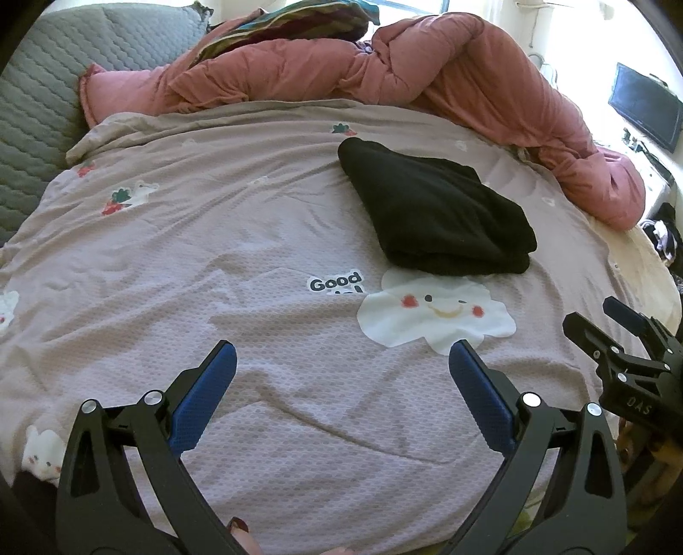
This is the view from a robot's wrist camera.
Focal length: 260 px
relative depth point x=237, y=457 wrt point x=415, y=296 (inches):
-4.0
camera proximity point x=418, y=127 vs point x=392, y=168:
point x=392, y=168
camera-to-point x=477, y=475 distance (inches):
4.7
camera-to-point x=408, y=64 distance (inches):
18.2
